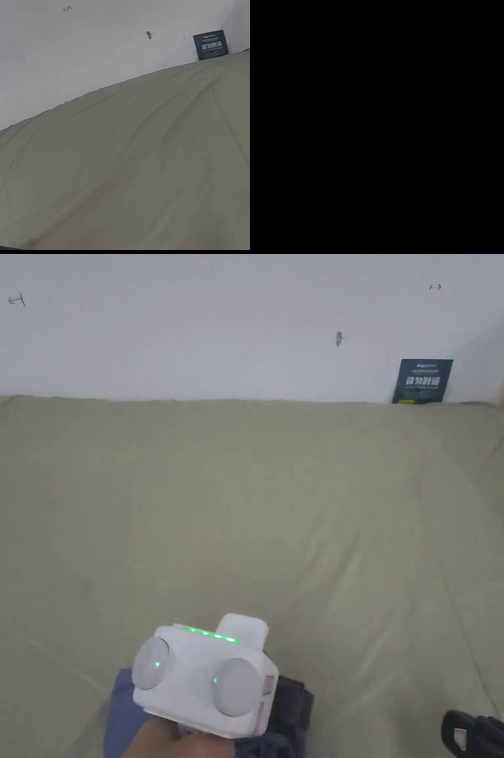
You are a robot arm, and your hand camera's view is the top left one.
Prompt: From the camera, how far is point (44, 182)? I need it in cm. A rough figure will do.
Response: 50

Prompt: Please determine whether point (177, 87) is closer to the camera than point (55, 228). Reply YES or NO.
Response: NO.

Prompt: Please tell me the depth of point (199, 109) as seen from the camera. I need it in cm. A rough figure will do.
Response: 57

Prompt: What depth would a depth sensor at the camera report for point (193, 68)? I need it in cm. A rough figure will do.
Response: 95

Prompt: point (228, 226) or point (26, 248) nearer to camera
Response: point (228, 226)

